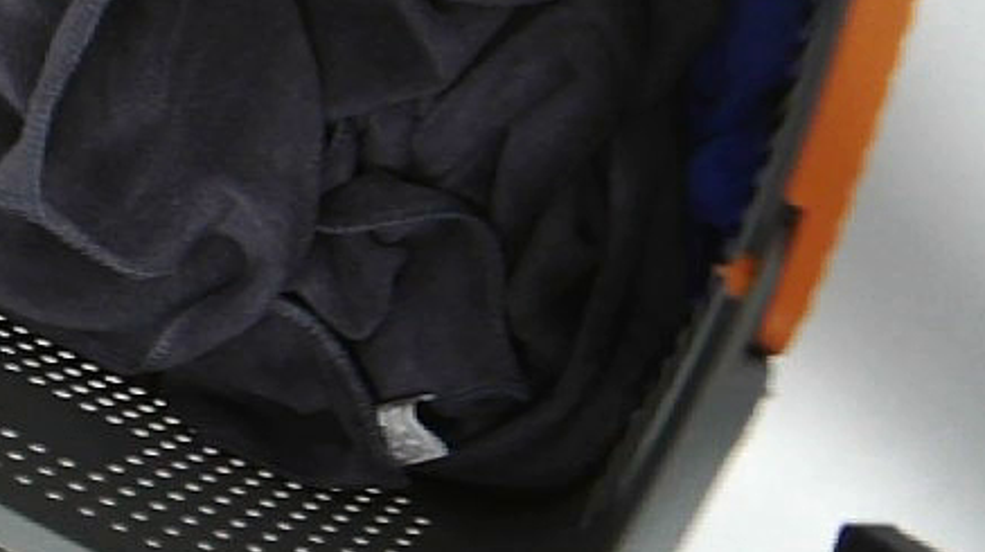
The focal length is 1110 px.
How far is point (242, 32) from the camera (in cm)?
31.8
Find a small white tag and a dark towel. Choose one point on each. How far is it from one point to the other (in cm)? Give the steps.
Small white tag: at (411, 440), depth ~ 35.1 cm
Dark towel: at (285, 113), depth ~ 31.6 cm
Difference across the image ~ 10.4 cm
Depth difference = 35.1 - 31.6 = 3.5 cm
Straight-line distance = sqrt(difference across the image**2 + depth difference**2) = sqrt(10.4**2 + 3.5**2) = 11.0 cm
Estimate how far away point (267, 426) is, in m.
0.363
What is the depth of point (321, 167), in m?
0.322
